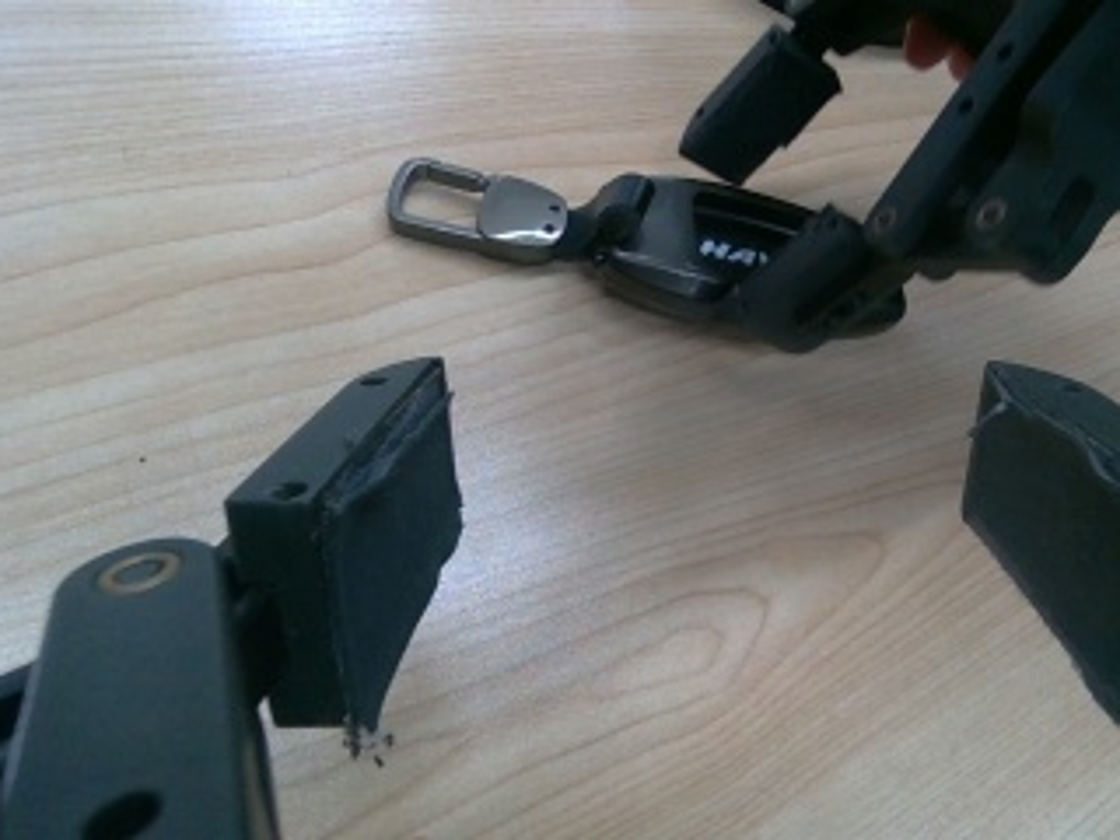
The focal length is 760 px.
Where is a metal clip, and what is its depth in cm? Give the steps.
Location: (519, 229)
Opposite edges: (390, 190), (560, 231)
Size in pixels = sqrt((560 - 390)^2 + (231 - 190)^2) = 175 px
Actual size ≈ 4.2 cm
Depth = focal length * actual size / size in pixels = 760 * 4.2 / 175 = 18.2 cm
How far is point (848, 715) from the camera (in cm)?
15.9
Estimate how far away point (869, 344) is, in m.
0.215
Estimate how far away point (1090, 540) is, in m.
0.081
